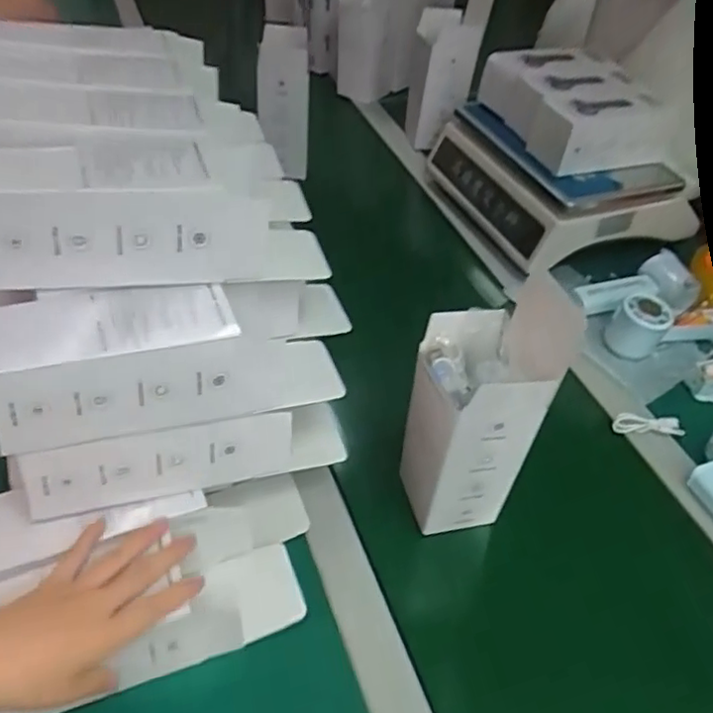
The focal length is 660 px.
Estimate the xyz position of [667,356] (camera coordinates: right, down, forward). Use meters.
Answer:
(0.364, 0.001, 0.774)

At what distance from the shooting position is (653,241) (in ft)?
2.997

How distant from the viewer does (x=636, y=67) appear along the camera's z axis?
3.332ft

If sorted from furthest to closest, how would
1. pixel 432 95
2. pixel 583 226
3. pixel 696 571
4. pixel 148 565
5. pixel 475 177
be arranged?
pixel 432 95 > pixel 475 177 > pixel 583 226 > pixel 696 571 > pixel 148 565

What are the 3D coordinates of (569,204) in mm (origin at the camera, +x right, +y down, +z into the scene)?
(260, -185, 807)

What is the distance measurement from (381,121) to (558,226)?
1.565ft

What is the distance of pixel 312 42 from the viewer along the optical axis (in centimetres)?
131.1

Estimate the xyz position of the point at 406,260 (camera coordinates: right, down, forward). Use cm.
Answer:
(9.9, -18.8, 130.3)

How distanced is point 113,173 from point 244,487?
28.9 centimetres

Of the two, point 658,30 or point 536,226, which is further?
point 658,30

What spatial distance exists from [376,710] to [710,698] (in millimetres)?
321

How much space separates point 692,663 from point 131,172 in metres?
0.673

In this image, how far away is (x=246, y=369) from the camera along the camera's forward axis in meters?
0.476

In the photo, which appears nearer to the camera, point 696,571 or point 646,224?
point 696,571

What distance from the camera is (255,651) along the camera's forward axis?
49.9 cm

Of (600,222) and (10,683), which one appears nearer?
(10,683)

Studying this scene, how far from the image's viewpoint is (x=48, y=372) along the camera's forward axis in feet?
1.355

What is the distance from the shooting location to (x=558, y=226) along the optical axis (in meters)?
0.818

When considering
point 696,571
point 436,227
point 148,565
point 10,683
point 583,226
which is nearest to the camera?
point 10,683

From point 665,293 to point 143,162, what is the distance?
0.640 meters

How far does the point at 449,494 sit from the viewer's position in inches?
22.07

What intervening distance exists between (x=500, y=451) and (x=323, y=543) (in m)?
0.202

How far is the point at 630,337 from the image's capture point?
771mm
